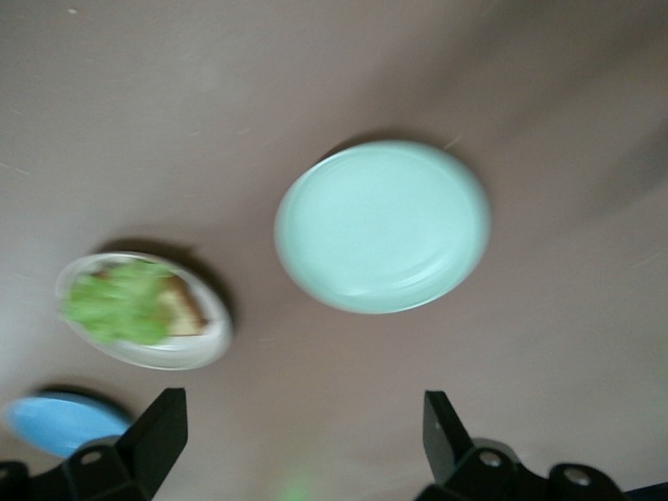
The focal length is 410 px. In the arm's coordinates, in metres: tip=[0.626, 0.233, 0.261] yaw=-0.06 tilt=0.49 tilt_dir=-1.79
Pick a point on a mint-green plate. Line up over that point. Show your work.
Mint-green plate: pixel (383, 227)
Where the gripper would land: (344, 165)
Error right in the picture ~ 0.039 m
Error up in the picture ~ -0.070 m
Picture right, in the arm's axes = (cos(yaw), sin(yaw)) = (cos(-0.06), sin(-0.06)) = (0.998, -0.060)
Picture up, in the arm's axes = (-sin(yaw), cos(yaw)) = (0.060, 0.998)
Move = error right * picture right + error up * picture up = 0.039 * (0.998, -0.060) + (-0.070) * (0.060, 0.998) = (0.035, -0.072) m
Goal = tip + move = (0.626, 0.233) + (0.035, -0.072) = (0.661, 0.161) m
Distance to move = sqrt(0.035**2 + (-0.072)**2) = 0.080 m
Already lined up (within 0.02 m)? 0.080 >= 0.02, so no
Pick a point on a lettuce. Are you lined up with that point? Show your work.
Lettuce: pixel (115, 303)
Where the gripper would land: (344, 165)
Error right in the picture ~ -0.257 m
Error up in the picture ~ -0.160 m
Picture right, in the arm's axes = (cos(yaw), sin(yaw)) = (cos(-0.06), sin(-0.06)) = (0.998, -0.060)
Picture up, in the arm's axes = (-sin(yaw), cos(yaw)) = (0.060, 0.998)
Move = error right * picture right + error up * picture up = -0.257 * (0.998, -0.060) + (-0.160) * (0.060, 0.998) = (-0.266, -0.144) m
Goal = tip + move = (0.626, 0.233) + (-0.266, -0.144) = (0.360, 0.089) m
Distance to move = sqrt((-0.266)**2 + (-0.144)**2) = 0.302 m
Lined up (within 0.02 m)? 0.302 >= 0.02, so no
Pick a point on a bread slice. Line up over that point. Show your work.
Bread slice: pixel (189, 323)
Where the gripper would land: (344, 165)
Error right in the picture ~ -0.191 m
Error up in the picture ~ -0.209 m
Picture right, in the arm's axes = (cos(yaw), sin(yaw)) = (cos(-0.06), sin(-0.06)) = (0.998, -0.060)
Picture up, in the arm's axes = (-sin(yaw), cos(yaw)) = (0.060, 0.998)
Move = error right * picture right + error up * picture up = -0.191 * (0.998, -0.060) + (-0.209) * (0.060, 0.998) = (-0.203, -0.197) m
Goal = tip + move = (0.626, 0.233) + (-0.203, -0.197) = (0.423, 0.036) m
Distance to move = sqrt((-0.203)**2 + (-0.197)**2) = 0.283 m
Already lined up (within 0.02 m)? 0.283 >= 0.02, so no
